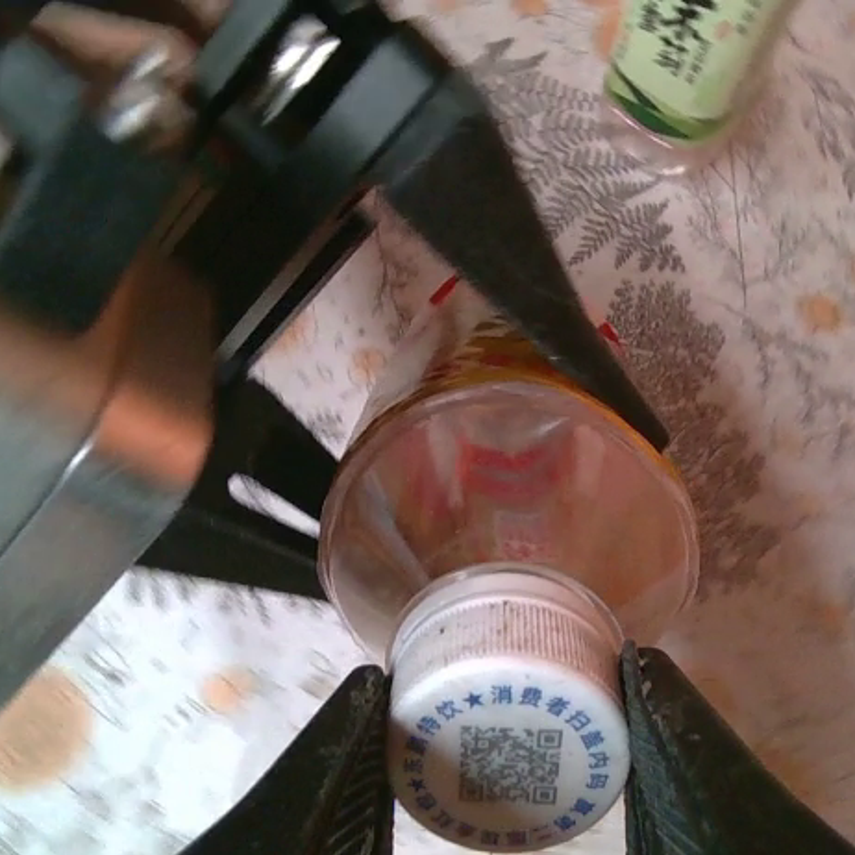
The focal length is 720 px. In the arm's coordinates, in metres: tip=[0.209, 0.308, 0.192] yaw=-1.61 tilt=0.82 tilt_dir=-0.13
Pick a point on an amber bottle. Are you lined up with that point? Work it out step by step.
Amber bottle: at (504, 500)
Going straight down, the gripper lands at: (450, 706)
Gap right in the image ≈ 0.002 m
Gap up in the image ≈ 0.029 m
Image right, in the arm's axes = (cos(yaw), sin(yaw)) = (cos(-1.61), sin(-1.61)) = (-0.039, -0.999)
Image up, in the arm's axes = (-sin(yaw), cos(yaw)) = (0.999, -0.039)
Move = gap right × image right + gap up × image up = 0.002 × (-0.039, -0.999) + 0.029 × (0.999, -0.039) = (0.029, -0.003) m
Target = tip + move = (0.209, 0.308) + (0.029, -0.003) = (0.238, 0.305) m
Distance to move = √(0.029² + (-0.003)²) = 0.029 m
Lined up (within 0.02 m)? 0.029 ≥ 0.02, so no
